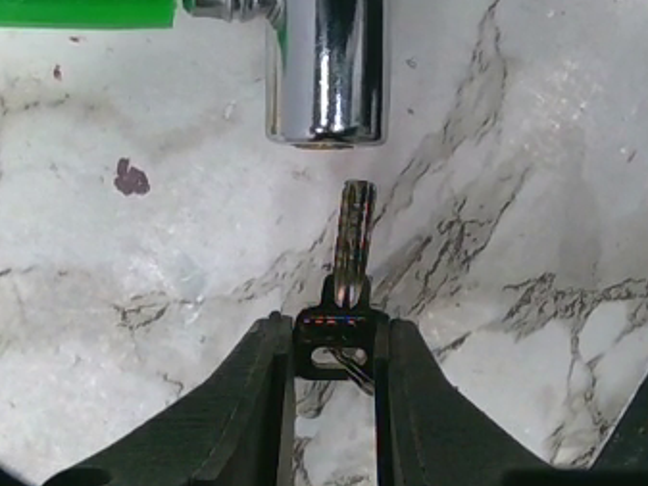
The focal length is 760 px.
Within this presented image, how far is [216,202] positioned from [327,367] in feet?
0.19

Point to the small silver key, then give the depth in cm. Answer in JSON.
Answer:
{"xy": [354, 231], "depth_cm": 16.1}

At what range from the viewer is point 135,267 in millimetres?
190

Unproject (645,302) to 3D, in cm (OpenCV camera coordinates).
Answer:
(8.2, 1.5, 18.8)

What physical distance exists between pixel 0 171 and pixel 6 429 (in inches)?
2.60

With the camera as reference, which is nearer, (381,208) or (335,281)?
(335,281)

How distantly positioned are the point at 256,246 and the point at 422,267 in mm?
41

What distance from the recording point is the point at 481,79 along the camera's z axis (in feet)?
0.59

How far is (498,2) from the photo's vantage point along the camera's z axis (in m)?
0.18

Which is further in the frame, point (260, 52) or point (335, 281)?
point (260, 52)

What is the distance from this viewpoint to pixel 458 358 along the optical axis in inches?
7.55

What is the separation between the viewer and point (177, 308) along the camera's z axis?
0.19 m

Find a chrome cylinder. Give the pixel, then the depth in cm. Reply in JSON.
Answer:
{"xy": [324, 24], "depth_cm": 11.8}

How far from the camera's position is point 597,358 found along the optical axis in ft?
0.63

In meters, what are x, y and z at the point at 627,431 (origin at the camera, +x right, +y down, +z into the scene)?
(0.081, 0.050, 0.195)

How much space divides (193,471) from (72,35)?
13.5 centimetres

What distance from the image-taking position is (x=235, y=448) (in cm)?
8.8

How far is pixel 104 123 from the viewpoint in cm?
18.4
